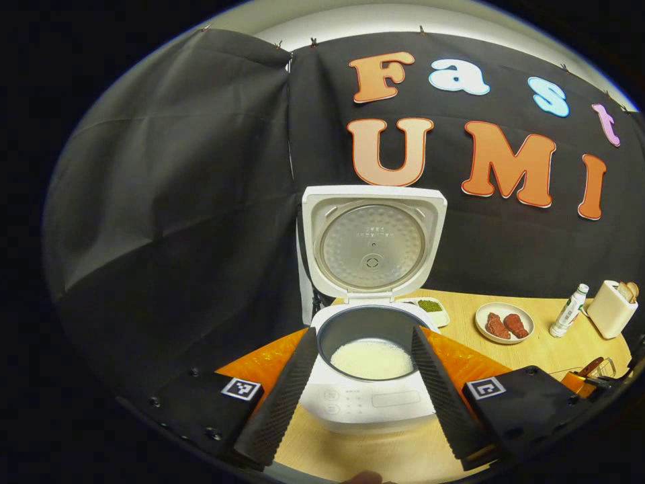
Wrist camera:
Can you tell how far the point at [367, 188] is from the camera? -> It's 316 mm away.
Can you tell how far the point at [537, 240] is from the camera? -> It's 465 mm away.
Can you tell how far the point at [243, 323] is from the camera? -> It's 751 mm away.
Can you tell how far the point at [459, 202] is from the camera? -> It's 612 mm away.
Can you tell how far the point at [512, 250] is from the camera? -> It's 536 mm away.
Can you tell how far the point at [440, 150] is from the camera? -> It's 588 mm away.
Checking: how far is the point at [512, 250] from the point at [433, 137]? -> Close to 539 mm.
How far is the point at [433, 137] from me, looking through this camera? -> The camera is 584 mm from the point at [433, 137].
